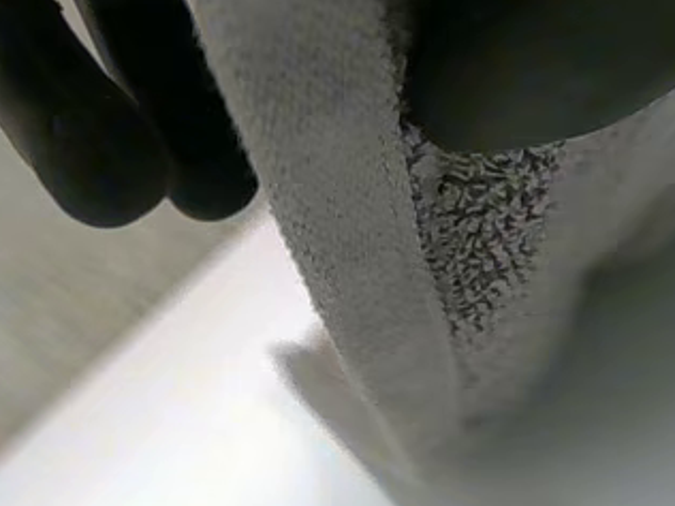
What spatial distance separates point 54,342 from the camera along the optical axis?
629mm

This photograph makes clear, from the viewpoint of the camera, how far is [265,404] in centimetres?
45.6

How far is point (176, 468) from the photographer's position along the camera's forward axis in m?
0.46

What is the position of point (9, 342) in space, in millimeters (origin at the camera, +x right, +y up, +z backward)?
(-240, -66, -618)

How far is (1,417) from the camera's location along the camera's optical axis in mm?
626

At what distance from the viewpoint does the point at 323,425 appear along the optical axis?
16.11 inches

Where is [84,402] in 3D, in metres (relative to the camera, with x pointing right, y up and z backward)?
(-0.183, -0.108, -0.612)

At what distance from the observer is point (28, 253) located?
1.999 feet

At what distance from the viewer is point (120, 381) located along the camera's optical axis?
1.970 feet

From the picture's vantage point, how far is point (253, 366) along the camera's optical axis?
0.49 m

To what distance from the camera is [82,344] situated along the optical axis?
0.64m

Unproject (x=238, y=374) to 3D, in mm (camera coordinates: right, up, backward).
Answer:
(-58, -72, -498)
